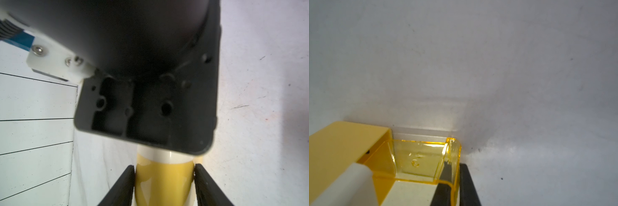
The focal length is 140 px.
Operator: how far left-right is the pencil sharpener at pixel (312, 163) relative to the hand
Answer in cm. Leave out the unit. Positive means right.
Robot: -7.8
